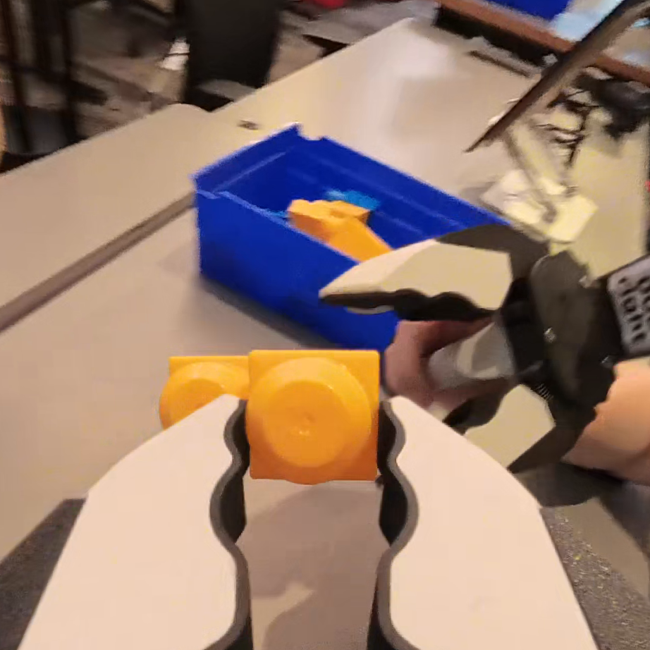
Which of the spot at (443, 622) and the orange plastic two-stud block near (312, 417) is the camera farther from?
Looks like the orange plastic two-stud block near (312, 417).

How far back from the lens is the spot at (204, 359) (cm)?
The spot at (204, 359) sits about 15.0 centimeters away.

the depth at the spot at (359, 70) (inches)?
Looks like 55.0 inches.

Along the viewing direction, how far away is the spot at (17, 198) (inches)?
It's 25.2 inches away.

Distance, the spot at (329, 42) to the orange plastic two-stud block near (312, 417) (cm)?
About 180.7 centimeters, straight-line.

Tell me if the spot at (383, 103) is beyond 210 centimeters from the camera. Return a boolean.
false

